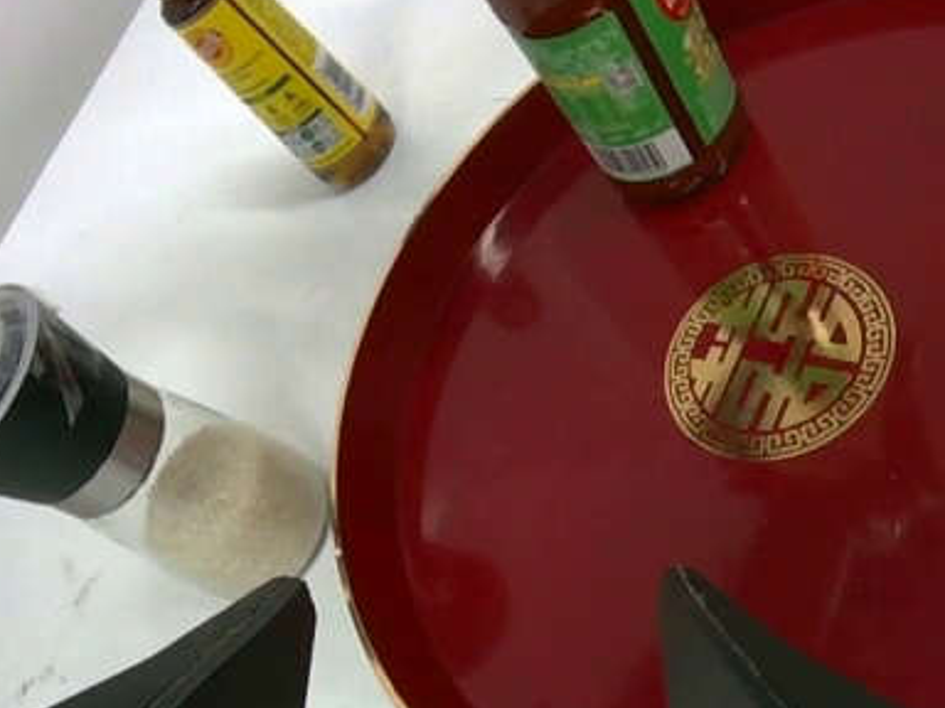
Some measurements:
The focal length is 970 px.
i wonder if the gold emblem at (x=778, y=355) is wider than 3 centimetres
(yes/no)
Yes.
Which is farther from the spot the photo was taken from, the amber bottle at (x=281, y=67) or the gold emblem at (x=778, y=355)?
The amber bottle.
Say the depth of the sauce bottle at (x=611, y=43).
27.7 centimetres.
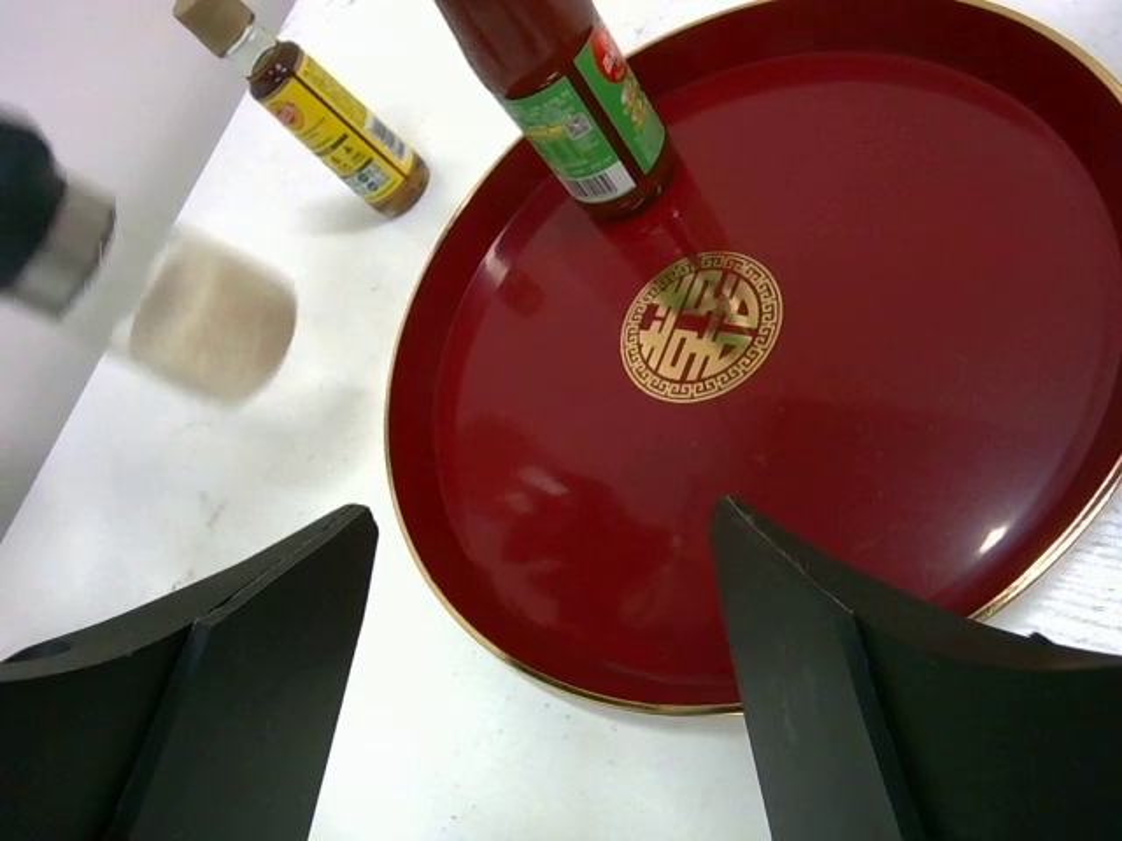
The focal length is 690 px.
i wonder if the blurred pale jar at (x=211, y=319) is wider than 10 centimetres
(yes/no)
No.
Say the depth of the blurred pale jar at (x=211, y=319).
27.8 centimetres.
